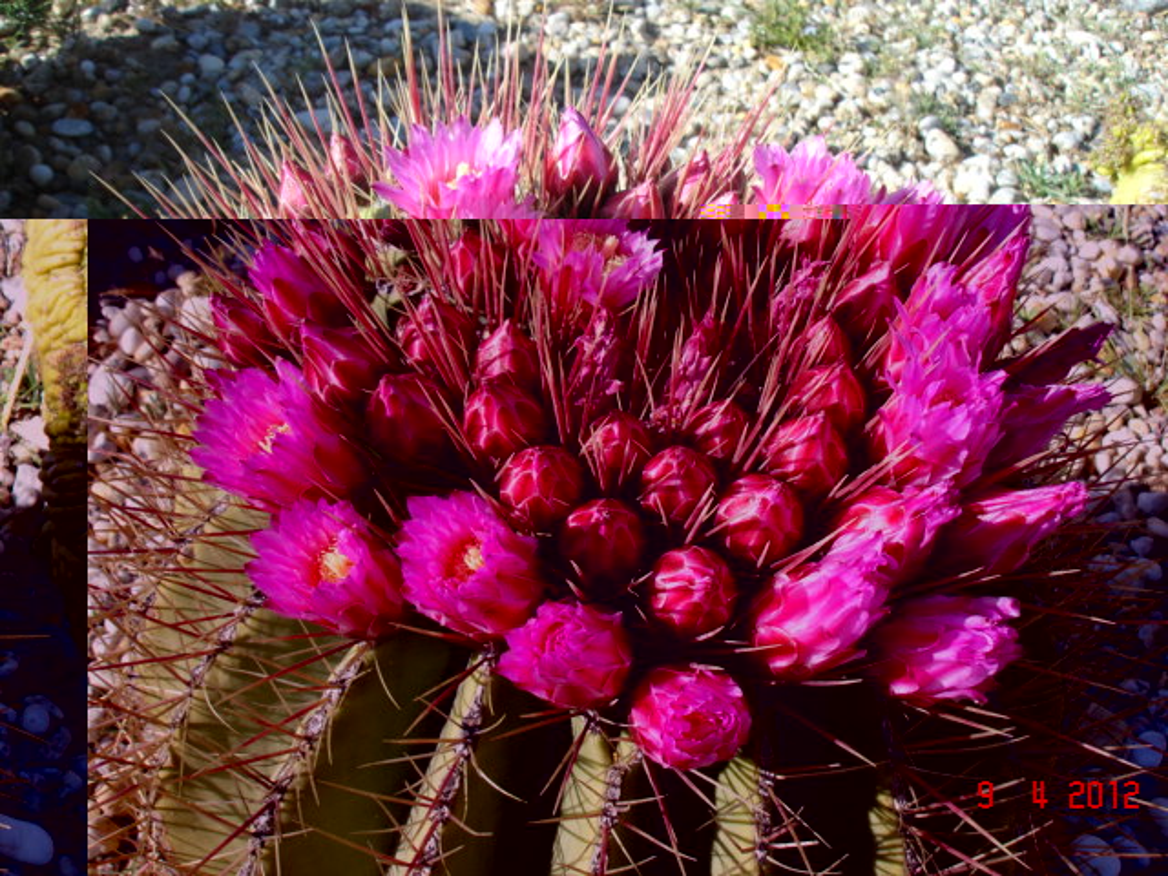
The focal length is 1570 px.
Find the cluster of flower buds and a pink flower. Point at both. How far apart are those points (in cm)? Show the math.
Cluster of flower buds: pixel (654, 435), depth ≈ 45.0 cm
Pink flower: pixel (272, 440), depth ≈ 44.3 cm
Offset across the image ≈ 10.8 cm
Depth offset = 45.0 - 44.3 = 0.7 cm
Total distance = √(offset across the image² + depth offset²) = √(10.8² + 0.7²) = 10.8 cm
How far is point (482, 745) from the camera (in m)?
0.418
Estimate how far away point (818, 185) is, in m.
0.500
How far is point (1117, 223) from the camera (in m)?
0.570
